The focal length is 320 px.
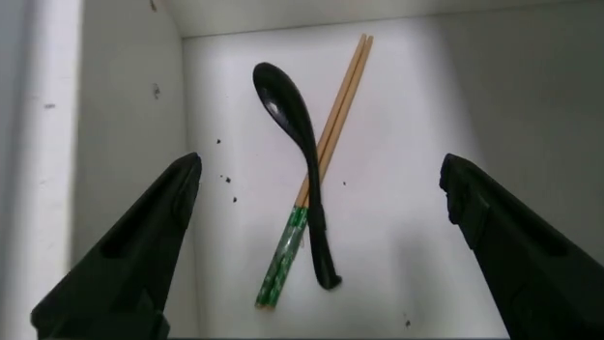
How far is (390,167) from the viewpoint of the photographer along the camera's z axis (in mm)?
231

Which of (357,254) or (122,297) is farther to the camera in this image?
(357,254)

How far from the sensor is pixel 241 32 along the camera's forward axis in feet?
0.878

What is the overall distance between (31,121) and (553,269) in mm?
152

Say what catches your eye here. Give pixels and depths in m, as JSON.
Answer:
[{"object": "open drawer", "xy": [129, 103], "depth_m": 0.149}, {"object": "chopsticks", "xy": [346, 95], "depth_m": 0.246}, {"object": "black spoon", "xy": [278, 99], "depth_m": 0.238}]

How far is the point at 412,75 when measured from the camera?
0.825 feet

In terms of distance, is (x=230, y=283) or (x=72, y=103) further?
(x=230, y=283)

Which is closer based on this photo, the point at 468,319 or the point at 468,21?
the point at 468,319

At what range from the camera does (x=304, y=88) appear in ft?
0.819

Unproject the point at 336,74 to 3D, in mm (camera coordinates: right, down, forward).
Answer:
(28, -76, 252)

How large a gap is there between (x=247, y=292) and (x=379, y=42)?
8.67 inches

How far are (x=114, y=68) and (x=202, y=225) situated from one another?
12.5 centimetres

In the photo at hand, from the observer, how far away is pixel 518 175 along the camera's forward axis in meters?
0.229

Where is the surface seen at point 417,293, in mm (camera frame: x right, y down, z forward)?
(76, 82, 206)

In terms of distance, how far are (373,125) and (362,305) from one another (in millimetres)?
129

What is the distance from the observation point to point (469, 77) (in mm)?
250

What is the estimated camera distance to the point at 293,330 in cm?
20.3

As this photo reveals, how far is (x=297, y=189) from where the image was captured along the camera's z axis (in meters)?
0.228
